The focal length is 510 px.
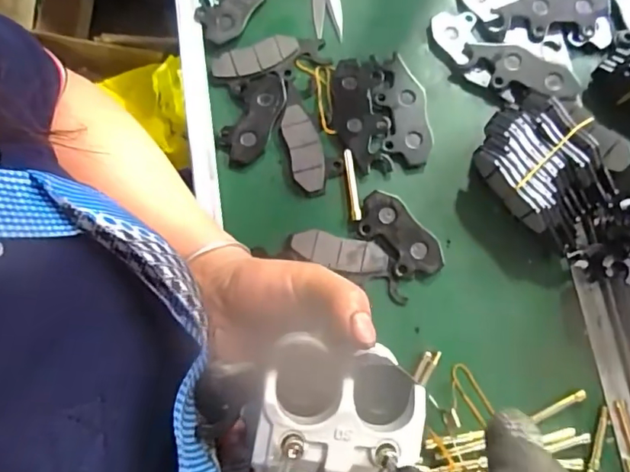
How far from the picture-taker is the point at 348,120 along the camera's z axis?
0.40 meters

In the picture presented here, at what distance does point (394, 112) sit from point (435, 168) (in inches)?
2.18

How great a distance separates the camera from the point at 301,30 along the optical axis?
1.392 feet

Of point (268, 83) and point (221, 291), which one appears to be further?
point (268, 83)

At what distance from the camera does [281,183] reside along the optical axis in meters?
0.41

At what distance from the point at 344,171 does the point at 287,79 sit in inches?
3.55

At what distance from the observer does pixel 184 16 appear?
0.43m

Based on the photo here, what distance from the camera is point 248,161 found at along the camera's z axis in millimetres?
407

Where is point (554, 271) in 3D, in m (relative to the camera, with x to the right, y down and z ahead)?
(0.181, 0.025, 0.372)

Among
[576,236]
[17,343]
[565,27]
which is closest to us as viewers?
[17,343]

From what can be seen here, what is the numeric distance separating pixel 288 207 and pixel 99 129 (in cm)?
14.2

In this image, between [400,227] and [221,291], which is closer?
[221,291]

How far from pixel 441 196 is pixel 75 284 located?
0.27m

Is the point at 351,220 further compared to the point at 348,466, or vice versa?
the point at 351,220

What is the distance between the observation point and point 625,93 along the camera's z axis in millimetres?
373

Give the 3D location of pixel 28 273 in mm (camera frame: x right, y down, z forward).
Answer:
(-99, 12, 191)

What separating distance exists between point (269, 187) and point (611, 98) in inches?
10.95

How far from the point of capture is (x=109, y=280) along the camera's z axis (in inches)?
8.34

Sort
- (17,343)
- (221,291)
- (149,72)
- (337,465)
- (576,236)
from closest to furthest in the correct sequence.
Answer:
(17,343) < (337,465) < (221,291) < (576,236) < (149,72)

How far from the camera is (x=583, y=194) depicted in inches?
13.80

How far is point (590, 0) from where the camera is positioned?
15.41 inches

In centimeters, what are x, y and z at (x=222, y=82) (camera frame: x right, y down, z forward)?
(-7.3, -12.6, 42.0)

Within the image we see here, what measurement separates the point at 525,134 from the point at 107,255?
0.28 m
